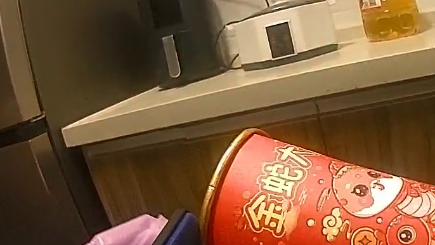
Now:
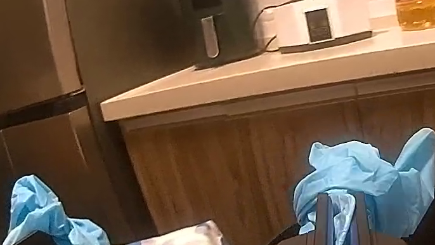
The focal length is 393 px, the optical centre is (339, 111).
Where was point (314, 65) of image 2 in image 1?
[274, 82]
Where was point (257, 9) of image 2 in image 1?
[220, 25]
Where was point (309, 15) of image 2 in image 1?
[270, 30]
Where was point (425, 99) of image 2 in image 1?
[391, 114]
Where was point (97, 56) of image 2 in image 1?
[58, 80]
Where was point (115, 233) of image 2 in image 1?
out of view
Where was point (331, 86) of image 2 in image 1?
[292, 105]
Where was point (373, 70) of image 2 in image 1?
[334, 86]
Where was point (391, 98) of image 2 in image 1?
[356, 114]
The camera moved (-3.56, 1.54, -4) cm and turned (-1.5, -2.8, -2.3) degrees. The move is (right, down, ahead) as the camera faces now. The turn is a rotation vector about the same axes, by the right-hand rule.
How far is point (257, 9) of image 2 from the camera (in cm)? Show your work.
Match in image 1: (220, 25)
Lens distortion: too large to triangulate
Estimated depth ≈ 129.4 cm
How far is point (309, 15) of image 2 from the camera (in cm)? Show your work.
Match in image 1: (270, 30)
Lens distortion: small
Without the rotation = (270, 30) rotated by (1.5, 2.8, 2.3) degrees = (293, 18)
Shift in x = 293 − 309 = -16 px
Pixels from centre = 293 − 339 = -46 px
Depth = (focal length × move right − pixels from centre × move ahead) ÷ shift = (393 × (-3.56) − (-46) × (-4)) ÷ (-16) = (-1399.08 − 184) ÷ (-16) = -1583.08 ÷ (-16) = 98.9 cm
